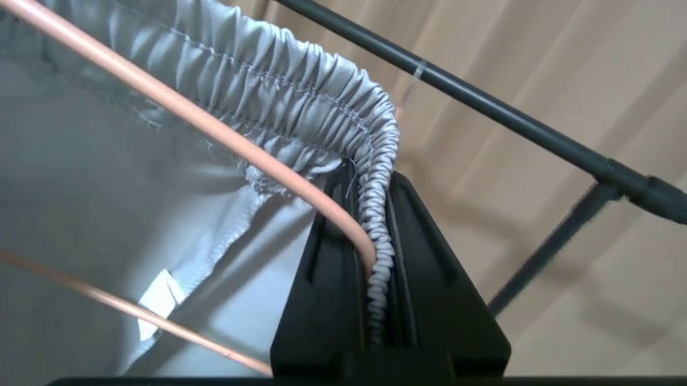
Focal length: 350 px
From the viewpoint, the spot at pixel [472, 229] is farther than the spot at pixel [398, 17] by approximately 11.9 centimeters.
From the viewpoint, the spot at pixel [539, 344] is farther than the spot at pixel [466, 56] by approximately 20.1 centimeters.
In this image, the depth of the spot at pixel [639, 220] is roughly 56.7 centimeters.
